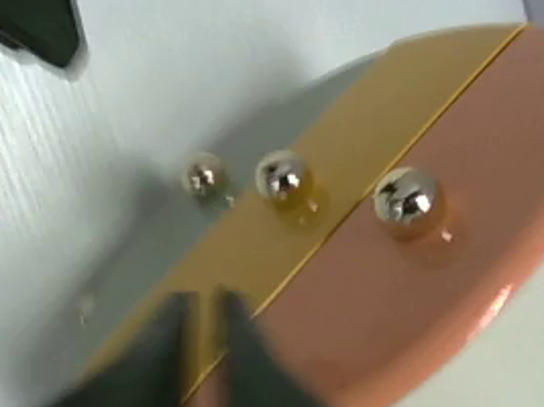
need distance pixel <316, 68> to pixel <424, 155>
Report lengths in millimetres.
~228 millimetres
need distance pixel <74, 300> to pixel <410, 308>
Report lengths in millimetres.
~244 millimetres
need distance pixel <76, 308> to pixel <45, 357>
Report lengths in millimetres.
~30 millimetres
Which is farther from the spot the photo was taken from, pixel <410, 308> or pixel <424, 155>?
pixel <424, 155>
